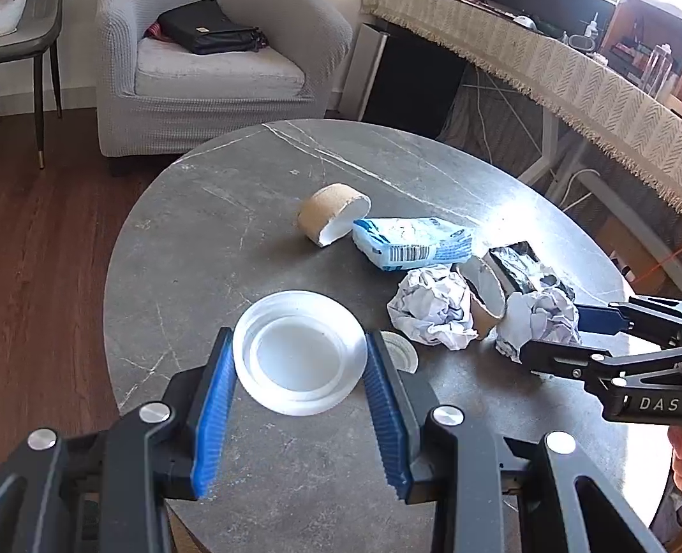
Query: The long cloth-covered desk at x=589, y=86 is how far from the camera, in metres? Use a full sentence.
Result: The distance from the camera to the long cloth-covered desk at x=589, y=86 is 0.735 meters.
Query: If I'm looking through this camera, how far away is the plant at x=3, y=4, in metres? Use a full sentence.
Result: The range from the camera to the plant at x=3, y=4 is 0.594 meters.
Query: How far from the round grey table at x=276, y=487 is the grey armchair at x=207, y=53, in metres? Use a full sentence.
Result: The Euclidean distance from the grey armchair at x=207, y=53 to the round grey table at x=276, y=487 measures 1.158 meters.
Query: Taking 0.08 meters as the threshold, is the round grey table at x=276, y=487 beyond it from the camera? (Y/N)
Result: Y
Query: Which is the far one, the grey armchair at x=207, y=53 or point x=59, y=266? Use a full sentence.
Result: When the grey armchair at x=207, y=53 and point x=59, y=266 are compared by camera distance, the farther is the grey armchair at x=207, y=53.
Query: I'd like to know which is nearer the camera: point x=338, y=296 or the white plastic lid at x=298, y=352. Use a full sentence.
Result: Between point x=338, y=296 and the white plastic lid at x=298, y=352, the one more in the foreground is the white plastic lid at x=298, y=352.
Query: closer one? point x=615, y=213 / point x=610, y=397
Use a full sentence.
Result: Of point x=615, y=213 and point x=610, y=397, nearest the camera position is point x=610, y=397.
